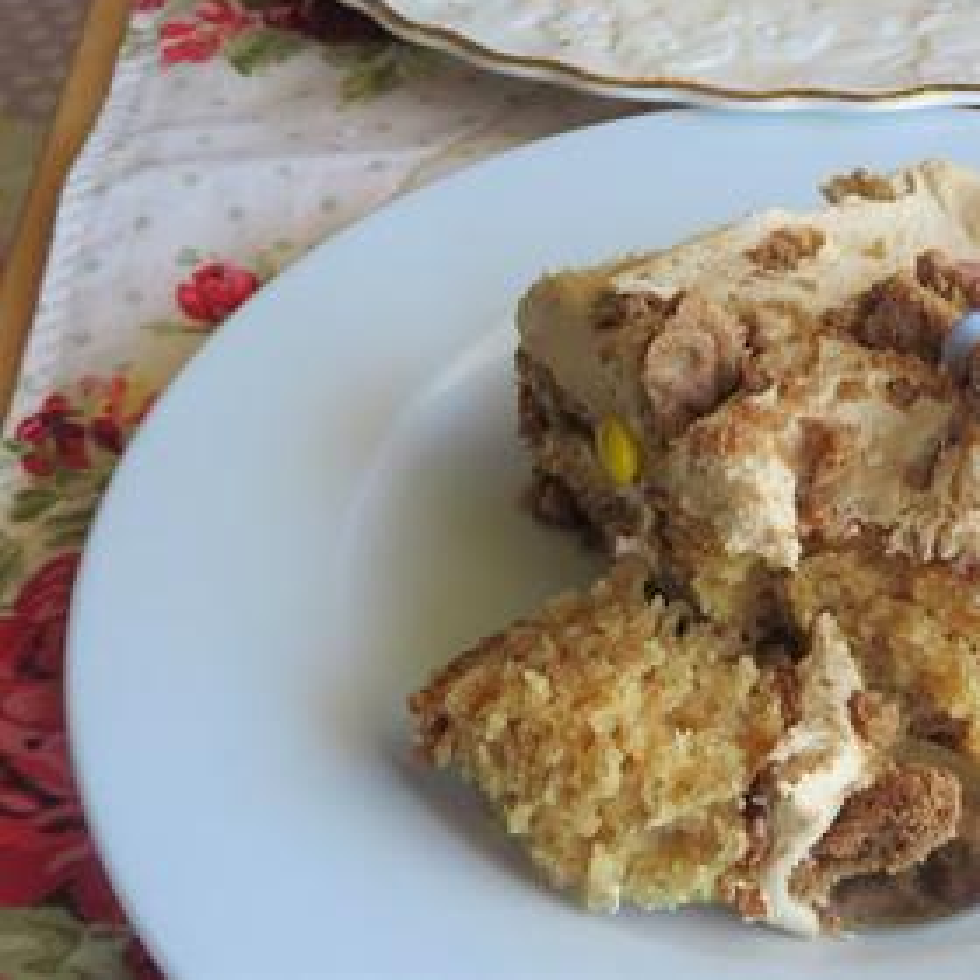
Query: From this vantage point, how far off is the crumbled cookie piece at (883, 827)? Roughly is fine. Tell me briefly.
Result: Close to 37 cm.
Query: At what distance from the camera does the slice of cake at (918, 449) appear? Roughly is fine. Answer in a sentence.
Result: That's 38 cm.
